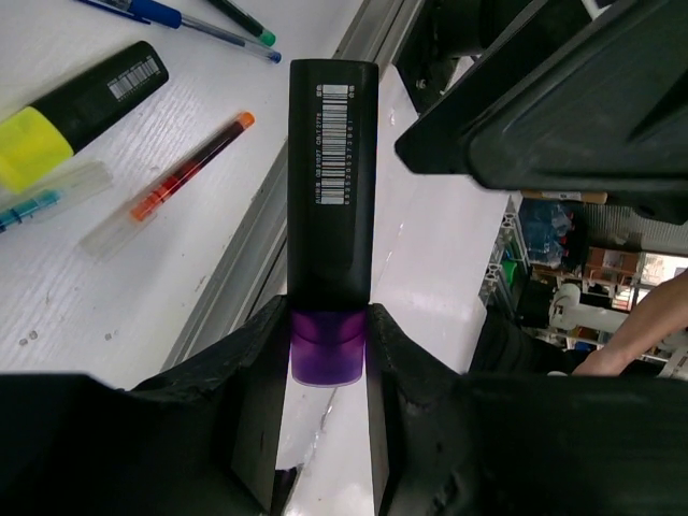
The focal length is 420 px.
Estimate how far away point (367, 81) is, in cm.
11.3
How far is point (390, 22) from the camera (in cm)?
43.1
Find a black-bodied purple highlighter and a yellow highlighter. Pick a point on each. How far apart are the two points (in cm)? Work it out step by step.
Black-bodied purple highlighter: at (333, 94), depth ≈ 11.2 cm
Yellow highlighter: at (54, 128), depth ≈ 19.6 cm
Gap in the image plane ≈ 13.5 cm
Depth gap = 19.6 - 11.2 = 8.4 cm
Straight-line distance = √(gap in the image plane² + depth gap²) = √(13.5² + 8.4²) = 15.9 cm
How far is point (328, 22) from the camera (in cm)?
35.7
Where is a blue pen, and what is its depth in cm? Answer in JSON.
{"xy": [168, 16], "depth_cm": 23.9}
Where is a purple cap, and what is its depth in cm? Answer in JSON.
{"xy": [328, 339], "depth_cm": 13.7}
